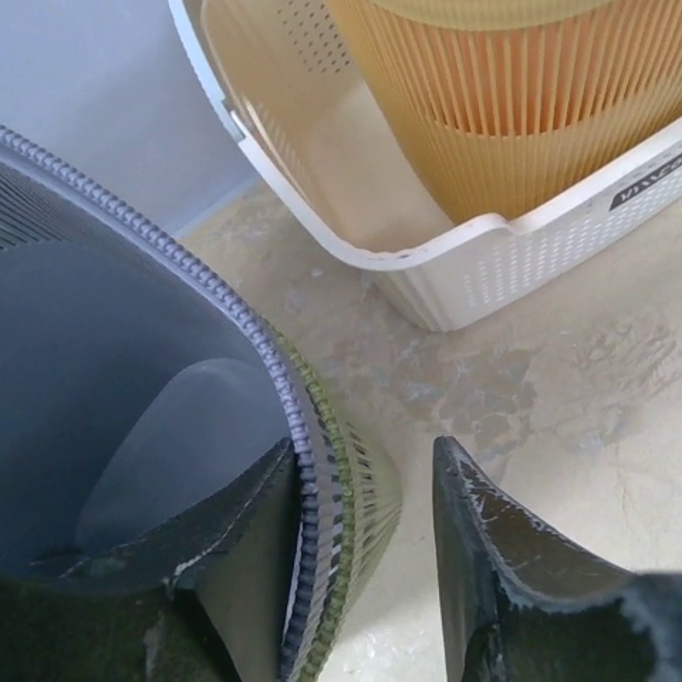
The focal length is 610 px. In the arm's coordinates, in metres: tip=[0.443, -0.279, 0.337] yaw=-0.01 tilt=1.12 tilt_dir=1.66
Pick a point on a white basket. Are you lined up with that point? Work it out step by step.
White basket: pixel (280, 78)
Where the gripper would land if lowered vertically: (373, 446)
Offset right in the image ≈ -0.133 m
Offset up in the image ≈ 0.305 m
Image right, in the arm's axes = (cos(yaw), sin(yaw)) = (cos(-0.01), sin(-0.01)) = (1.000, -0.010)
Image up, in the arm's axes = (-sin(yaw), cos(yaw)) = (0.010, 1.000)
Move = offset right × image right + offset up × image up = -0.133 × (1.000, -0.010) + 0.305 × (0.010, 1.000) = (-0.130, 0.306) m
Target = tip + move = (0.443, -0.279) + (-0.130, 0.306) = (0.313, 0.027) m
Distance to move = √((-0.130)² + 0.306²) = 0.332 m
Lined up (within 0.02 m)? 0.332 ≥ 0.02, so no
